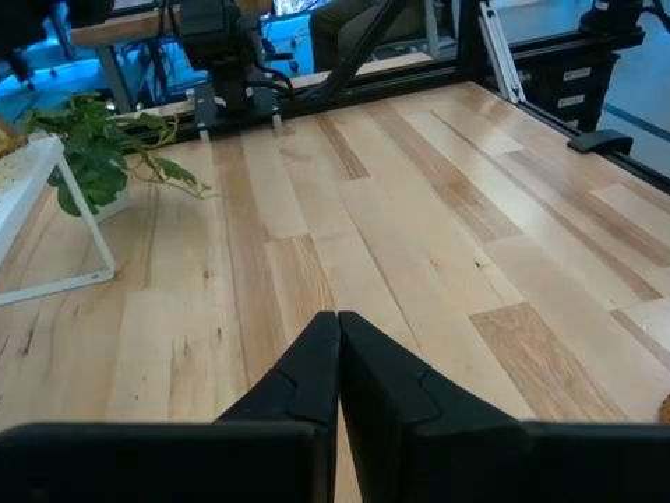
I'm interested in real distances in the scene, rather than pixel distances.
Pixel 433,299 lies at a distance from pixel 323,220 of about 15 cm.
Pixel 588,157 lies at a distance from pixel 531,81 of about 29 cm.
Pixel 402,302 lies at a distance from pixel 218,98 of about 46 cm.
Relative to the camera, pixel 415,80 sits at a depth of 71 cm.
